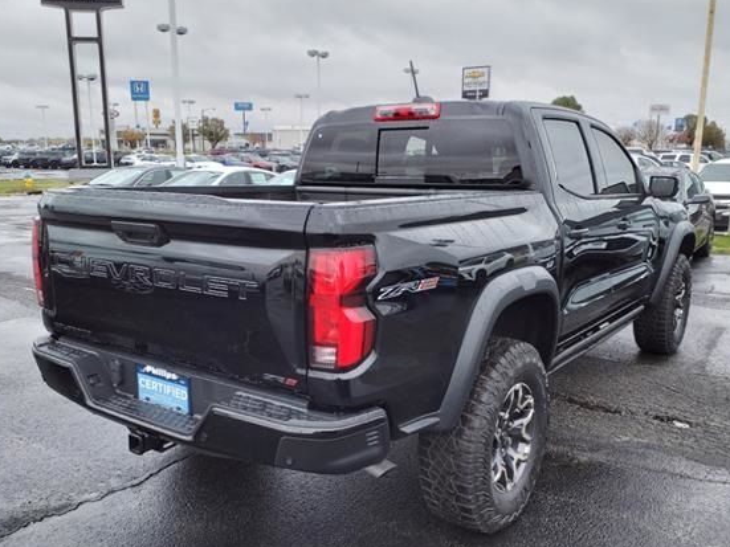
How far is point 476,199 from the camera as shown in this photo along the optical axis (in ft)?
9.80

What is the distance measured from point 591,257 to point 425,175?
1.11m

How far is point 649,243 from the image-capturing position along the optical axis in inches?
198

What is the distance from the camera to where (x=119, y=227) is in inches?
109

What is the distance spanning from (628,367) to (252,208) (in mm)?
4314

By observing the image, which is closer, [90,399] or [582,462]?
[90,399]

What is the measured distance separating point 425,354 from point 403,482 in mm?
1401

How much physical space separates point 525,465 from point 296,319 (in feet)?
5.33

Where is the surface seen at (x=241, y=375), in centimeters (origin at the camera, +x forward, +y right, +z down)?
(256, -48, 40)

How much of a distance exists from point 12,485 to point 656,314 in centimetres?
489

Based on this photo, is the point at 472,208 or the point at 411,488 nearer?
the point at 472,208

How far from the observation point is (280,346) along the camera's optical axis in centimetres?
241

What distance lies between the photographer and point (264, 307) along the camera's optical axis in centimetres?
241

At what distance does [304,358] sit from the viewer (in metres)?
2.37

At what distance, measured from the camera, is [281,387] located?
8.12ft

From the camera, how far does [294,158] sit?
154 ft

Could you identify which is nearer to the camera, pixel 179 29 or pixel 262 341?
pixel 262 341

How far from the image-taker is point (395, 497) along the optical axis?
352 cm

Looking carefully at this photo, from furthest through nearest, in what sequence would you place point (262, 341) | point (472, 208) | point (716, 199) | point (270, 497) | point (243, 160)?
point (243, 160)
point (716, 199)
point (270, 497)
point (472, 208)
point (262, 341)

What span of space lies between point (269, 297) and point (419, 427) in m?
0.80

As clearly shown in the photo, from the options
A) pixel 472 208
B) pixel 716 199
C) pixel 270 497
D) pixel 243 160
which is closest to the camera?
pixel 472 208

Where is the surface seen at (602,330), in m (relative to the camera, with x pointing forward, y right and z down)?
(4.49, 1.58, 0.38)

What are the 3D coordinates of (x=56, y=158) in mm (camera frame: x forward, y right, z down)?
(51868, -24302, -9074)
